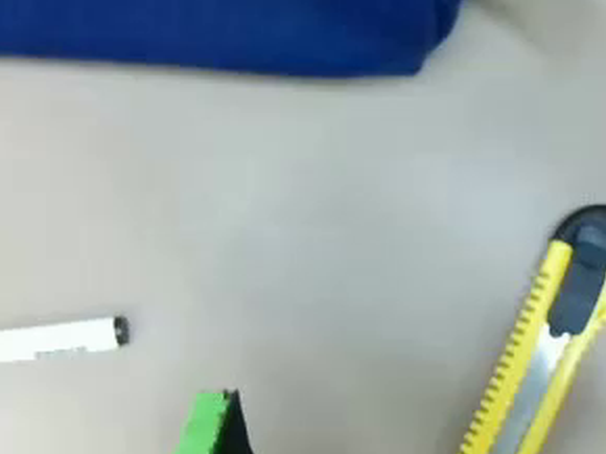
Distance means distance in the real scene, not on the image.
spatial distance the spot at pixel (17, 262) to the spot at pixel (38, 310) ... 0.7 inches.
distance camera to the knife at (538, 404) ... 9.3 inches.
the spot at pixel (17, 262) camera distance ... 9.8 inches.
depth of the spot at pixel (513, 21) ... 9.8 inches.
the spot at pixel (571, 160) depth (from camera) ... 9.7 inches.
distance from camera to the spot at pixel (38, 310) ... 9.8 inches.
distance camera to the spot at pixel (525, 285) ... 9.6 inches.
